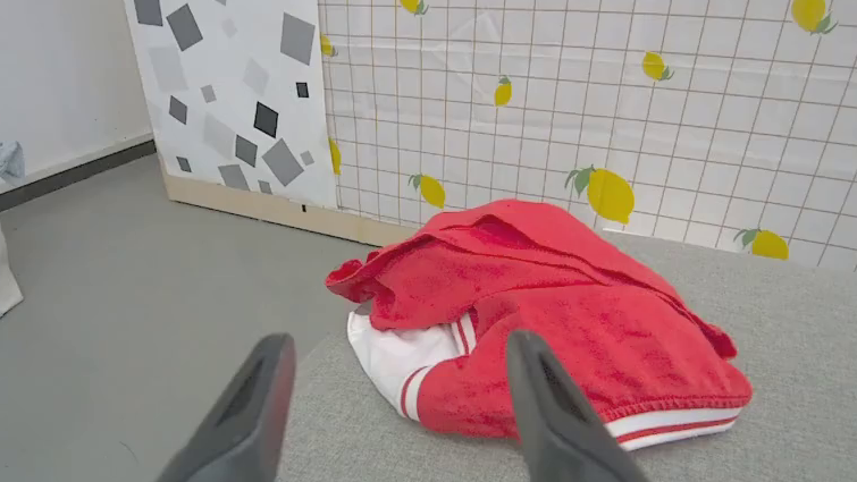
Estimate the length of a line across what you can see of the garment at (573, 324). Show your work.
Actual size: about 21.7 cm
Endpoints: (371, 308), (728, 337)
Apparent size = sqrt((728 - 371)^2 + (337 - 308)^2) = 358 px
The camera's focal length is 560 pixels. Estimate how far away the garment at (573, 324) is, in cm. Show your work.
Distance = focal length * actual size / apparent size = 560 * 21.7 / 358 = 33.9 cm
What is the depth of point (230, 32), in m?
1.179
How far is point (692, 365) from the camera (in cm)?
27.4
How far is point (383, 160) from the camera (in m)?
1.171
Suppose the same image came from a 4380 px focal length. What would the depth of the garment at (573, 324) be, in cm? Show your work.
Distance = focal length * actual size / apparent size = 4380 * 21.7 / 358 = 265.5 cm
